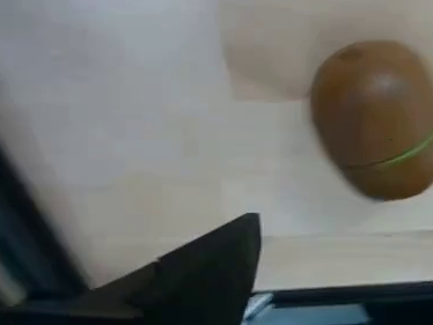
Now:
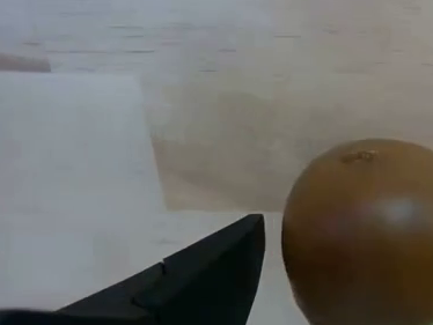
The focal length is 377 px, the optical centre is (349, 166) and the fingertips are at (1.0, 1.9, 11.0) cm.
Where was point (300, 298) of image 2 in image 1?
[323, 146]
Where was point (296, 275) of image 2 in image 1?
[320, 131]
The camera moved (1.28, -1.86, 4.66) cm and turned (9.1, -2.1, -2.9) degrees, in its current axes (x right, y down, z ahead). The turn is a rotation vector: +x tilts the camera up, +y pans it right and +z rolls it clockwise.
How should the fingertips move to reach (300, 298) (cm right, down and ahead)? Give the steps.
Match in image 1: (323, 146)
Lens distortion: small
Corrected for the turn = (323, 146) rotated by (-9.1, 2.1, 2.9) degrees = (336, 205)
Shift in y = 205 - 298 = -93 px
Pixels from centre = 205 - 166 = 39 px
Depth = (focal length * move down - pixels from centre * move ahead) / shift = (377 * (-1.86) - 39 * 4.66) / (-93) = (-701.22 - 181.74) / (-93) = -882.96 / (-93) = 9.5 cm
Right of the camera = (x - centre x) * depth / focal length = (300 - 349) * 9.5 / 377 = -1.2 cm
Down from the camera = (y - centre y) * depth / focal length = (298 - 166) * 9.5 / 377 = 3.3 cm
From the fingertips = (right, down, depth) - fingertips = (-1.2, 3.3, 9.5) - (1.0, 1.9, 11.0) = (-2.2, 1.4, -1.5) cm
Would closing now pinch that exact spot? maybe
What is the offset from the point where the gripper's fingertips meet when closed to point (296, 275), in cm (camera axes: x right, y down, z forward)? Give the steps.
Match in image 1: (320, 131)
Lens distortion: small
Corrected for the turn = (320, 131) rotated by (-9.1, 2.1, 2.9) degrees = (334, 190)
Shift in y = 190 - 275 = -85 px
Pixels from centre = 190 - 166 = 24 px
Depth = (focal length * move down - pixels from centre * move ahead) / shift = (377 * (-1.86) - 24 * 4.66) / (-85) = (-701.22 - 111.84) / (-85) = -813.06 / (-85) = 9.6 cm
Right of the camera = (x - centre x) * depth / focal length = (296 - 349) * 9.6 / 377 = -1.3 cm
Down from the camera = (y - centre y) * depth / focal length = (275 - 166) * 9.6 / 377 = 2.8 cm
From the fingertips = (right, down, depth) - fingertips = (-1.3, 2.8, 9.6) - (1.0, 1.9, 11.0) = (-2.3, 0.9, -1.4) cm
Would closing now pinch that exact spot? maybe
